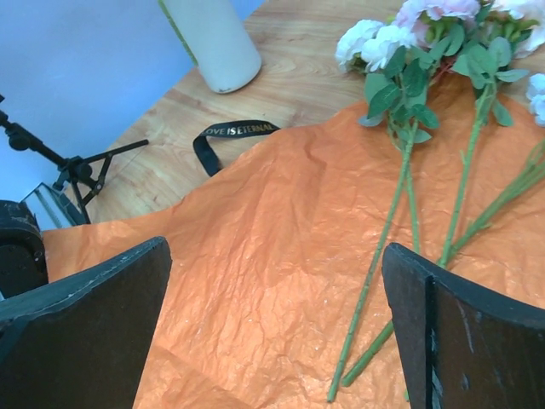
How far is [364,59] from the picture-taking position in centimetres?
44.2

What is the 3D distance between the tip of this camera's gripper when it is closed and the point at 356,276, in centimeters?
19.6

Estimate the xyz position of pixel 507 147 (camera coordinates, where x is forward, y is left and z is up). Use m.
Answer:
(0.336, -0.225, 0.054)

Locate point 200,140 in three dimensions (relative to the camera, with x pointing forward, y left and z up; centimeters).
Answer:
(53.0, 10.3, 9.3)

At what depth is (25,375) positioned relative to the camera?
72mm

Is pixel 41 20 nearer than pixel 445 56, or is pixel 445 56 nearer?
pixel 445 56

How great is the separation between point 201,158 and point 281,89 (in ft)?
0.518

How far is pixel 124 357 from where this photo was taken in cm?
11.1

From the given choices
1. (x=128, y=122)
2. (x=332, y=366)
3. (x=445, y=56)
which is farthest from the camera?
(x=128, y=122)

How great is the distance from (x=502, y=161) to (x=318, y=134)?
0.663 feet

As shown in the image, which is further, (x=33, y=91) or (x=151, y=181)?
(x=33, y=91)

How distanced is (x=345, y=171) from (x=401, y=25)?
8.11 inches

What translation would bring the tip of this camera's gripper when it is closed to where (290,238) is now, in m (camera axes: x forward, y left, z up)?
(0.223, -0.018, -0.017)

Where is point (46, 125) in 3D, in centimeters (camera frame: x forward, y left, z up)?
(64.4, 39.0, 13.6)

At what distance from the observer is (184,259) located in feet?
1.365

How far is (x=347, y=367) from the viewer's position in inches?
11.25

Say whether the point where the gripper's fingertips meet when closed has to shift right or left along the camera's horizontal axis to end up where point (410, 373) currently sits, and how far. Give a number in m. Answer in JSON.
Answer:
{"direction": "right", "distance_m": 0.042}

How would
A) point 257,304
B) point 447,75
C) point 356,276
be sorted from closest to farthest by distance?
point 356,276, point 257,304, point 447,75

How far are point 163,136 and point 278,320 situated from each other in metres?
0.397

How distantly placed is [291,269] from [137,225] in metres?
0.214

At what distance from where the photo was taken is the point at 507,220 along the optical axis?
0.975 feet

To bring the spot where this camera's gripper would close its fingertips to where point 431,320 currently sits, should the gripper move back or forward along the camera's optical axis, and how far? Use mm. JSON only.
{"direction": "back", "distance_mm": 55}

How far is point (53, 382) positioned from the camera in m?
0.080

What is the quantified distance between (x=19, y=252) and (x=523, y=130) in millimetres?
506

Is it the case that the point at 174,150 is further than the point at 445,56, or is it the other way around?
the point at 174,150

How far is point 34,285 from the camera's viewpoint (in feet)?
1.281

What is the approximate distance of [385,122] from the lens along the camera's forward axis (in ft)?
1.357
